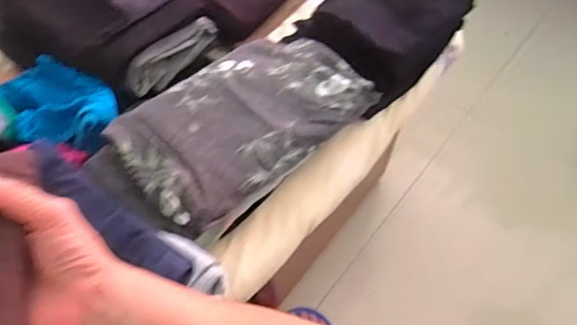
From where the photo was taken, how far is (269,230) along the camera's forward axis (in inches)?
24.63

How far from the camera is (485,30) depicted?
197.9 cm

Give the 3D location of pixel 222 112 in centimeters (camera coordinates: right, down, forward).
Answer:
(-8.0, -5.9, 61.7)

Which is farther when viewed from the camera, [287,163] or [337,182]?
[337,182]

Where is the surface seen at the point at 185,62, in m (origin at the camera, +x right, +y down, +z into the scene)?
(-0.153, -0.146, 0.757)

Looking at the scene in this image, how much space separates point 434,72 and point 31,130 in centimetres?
60.4

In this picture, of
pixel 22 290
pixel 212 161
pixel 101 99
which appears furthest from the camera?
pixel 101 99

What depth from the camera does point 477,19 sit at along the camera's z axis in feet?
6.497

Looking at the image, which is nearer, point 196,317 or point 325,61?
point 196,317

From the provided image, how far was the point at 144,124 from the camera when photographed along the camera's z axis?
1.933ft

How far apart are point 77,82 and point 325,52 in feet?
1.116

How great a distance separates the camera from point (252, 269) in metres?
0.606

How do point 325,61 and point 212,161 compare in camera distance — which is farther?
point 325,61

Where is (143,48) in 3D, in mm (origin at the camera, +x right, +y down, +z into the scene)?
(-198, -153, 691)

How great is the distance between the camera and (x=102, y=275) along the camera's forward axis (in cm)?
34.4

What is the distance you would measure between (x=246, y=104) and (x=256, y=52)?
0.314ft

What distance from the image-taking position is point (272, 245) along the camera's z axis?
24.69 inches

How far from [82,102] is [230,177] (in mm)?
224

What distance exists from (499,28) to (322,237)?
1.222m

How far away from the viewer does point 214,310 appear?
344mm

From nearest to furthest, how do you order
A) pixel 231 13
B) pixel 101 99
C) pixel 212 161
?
pixel 212 161, pixel 101 99, pixel 231 13

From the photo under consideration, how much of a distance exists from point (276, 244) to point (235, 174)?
0.113 meters

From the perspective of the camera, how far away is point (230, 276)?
1.914 ft
